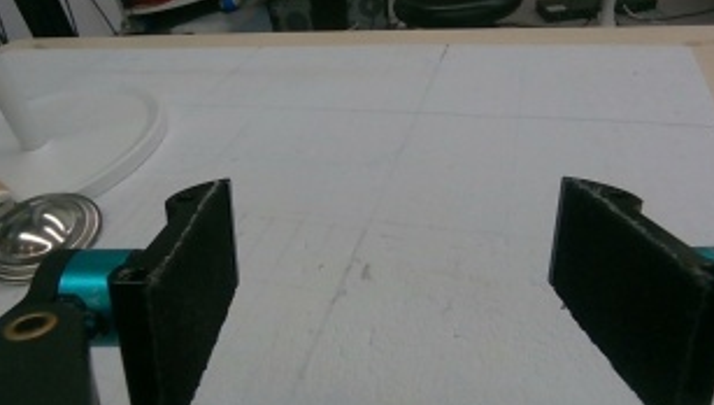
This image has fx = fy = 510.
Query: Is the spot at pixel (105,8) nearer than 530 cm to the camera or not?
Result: yes
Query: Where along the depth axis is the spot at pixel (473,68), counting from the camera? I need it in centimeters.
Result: The depth of the spot at pixel (473,68) is 43.0 cm.
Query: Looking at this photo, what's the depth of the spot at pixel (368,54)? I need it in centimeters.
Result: The z-distance from the camera to the spot at pixel (368,54) is 48.0 cm.
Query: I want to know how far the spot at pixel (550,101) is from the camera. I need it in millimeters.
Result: From the lens, the spot at pixel (550,101) is about 370 mm away.
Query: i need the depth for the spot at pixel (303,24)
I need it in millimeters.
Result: Along the camera's viewing axis, the spot at pixel (303,24) is 1776 mm out.
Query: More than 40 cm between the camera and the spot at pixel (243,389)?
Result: no
